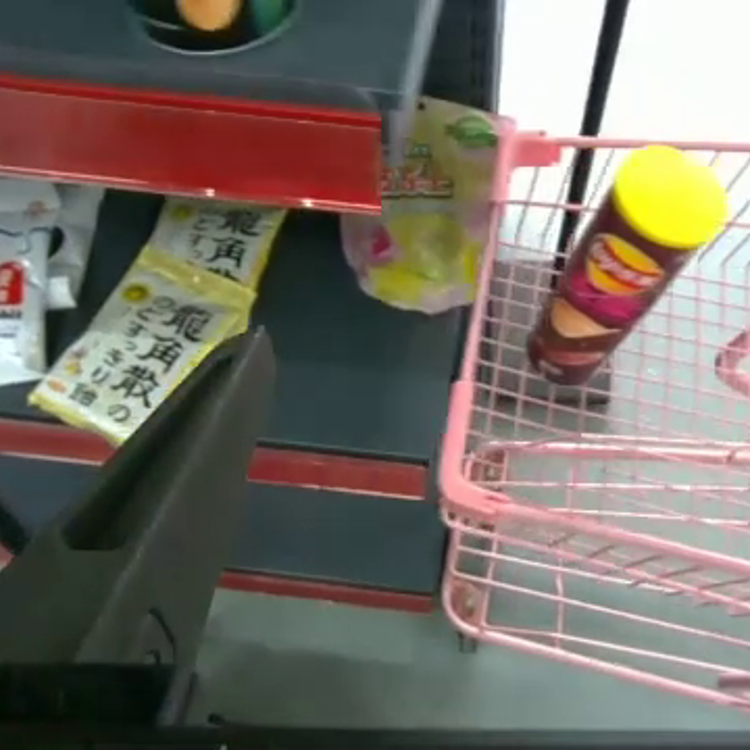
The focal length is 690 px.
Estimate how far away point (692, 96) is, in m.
1.628
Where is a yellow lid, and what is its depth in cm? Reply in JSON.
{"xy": [669, 190], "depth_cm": 39.2}
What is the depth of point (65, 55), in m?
0.253
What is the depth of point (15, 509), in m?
0.996
